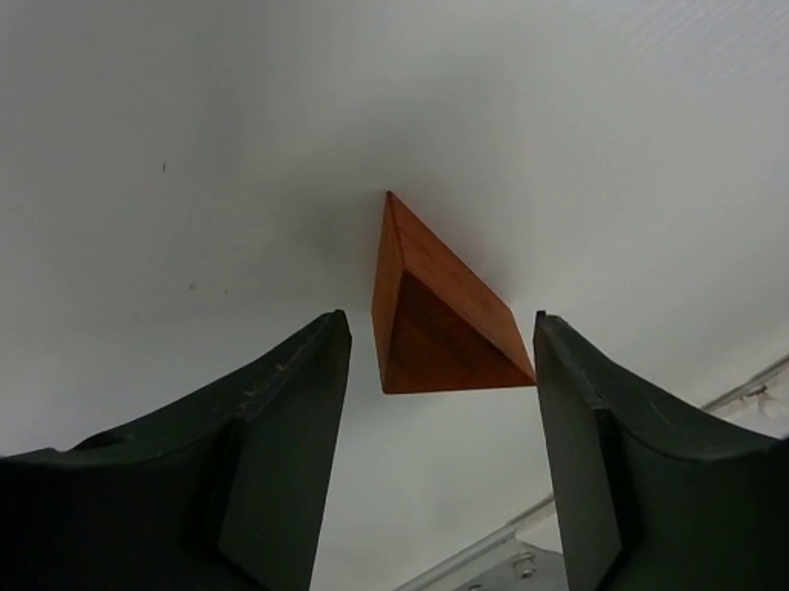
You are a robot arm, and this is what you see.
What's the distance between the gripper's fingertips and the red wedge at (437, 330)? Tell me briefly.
About 1.1 cm from the red wedge at (437, 330).
